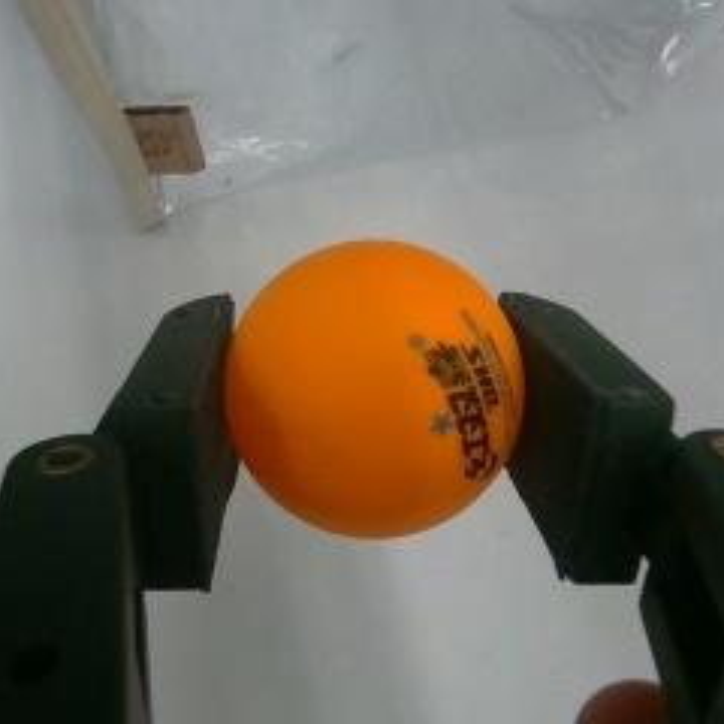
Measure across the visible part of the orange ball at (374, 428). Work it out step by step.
Physical span: about 4.2 cm
Opposite edges: (374, 242), (374, 535)
Span in pixels = 535 - 242 = 293 px
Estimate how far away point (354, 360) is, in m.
0.085
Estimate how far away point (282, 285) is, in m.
0.096
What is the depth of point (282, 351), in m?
0.089
